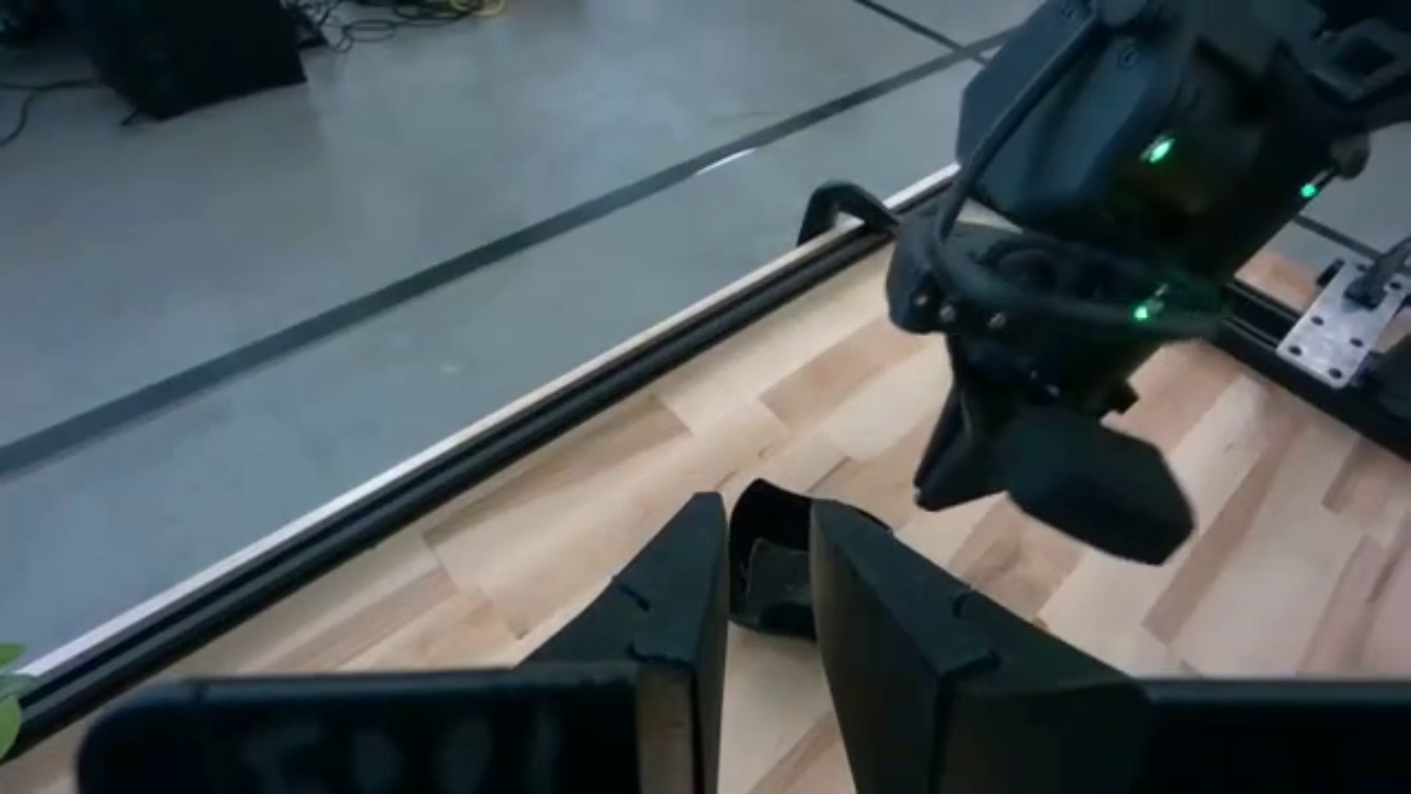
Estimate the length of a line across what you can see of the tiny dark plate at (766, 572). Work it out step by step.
True span ≈ 8.6 cm
Edge pixels: (772, 486), (772, 634)
Span in pixels = 634 − 486 = 148 px
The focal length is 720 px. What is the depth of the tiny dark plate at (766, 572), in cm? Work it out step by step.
Depth = focal length × true span / span in pixels = 720 × 8.6 / 148 = 41.8 cm
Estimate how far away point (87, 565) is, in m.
1.209
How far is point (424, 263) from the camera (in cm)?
179.3
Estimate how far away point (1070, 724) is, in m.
0.043
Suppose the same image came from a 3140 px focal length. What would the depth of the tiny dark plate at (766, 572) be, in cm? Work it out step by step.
Depth = focal length × true span / span in pixels = 3140 × 8.6 / 148 = 182.5 cm
